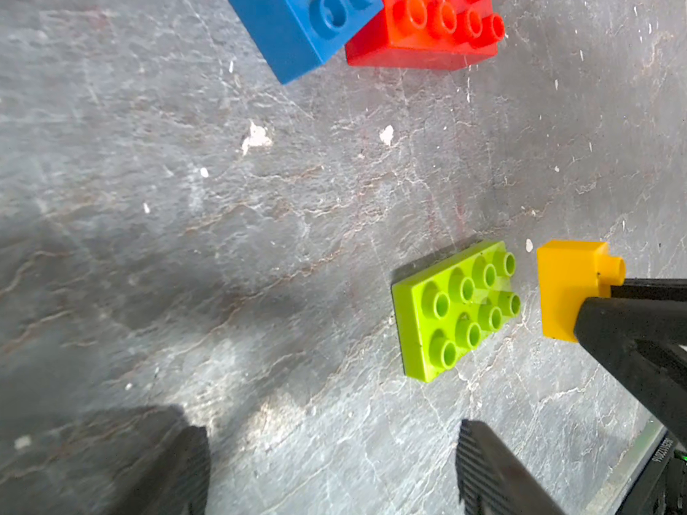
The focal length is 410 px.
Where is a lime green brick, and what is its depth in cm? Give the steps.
Location: (455, 303)
Opposite edges: (435, 265), (475, 347)
Apparent size = sqrt((475 - 435)^2 + (347 - 265)^2) = 91 px
True size: about 3.2 cm
Distance = focal length * true size / apparent size = 410 * 3.2 / 91 = 14.4 cm
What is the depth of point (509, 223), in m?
0.196
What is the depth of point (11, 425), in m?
0.075
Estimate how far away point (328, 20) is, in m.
0.099
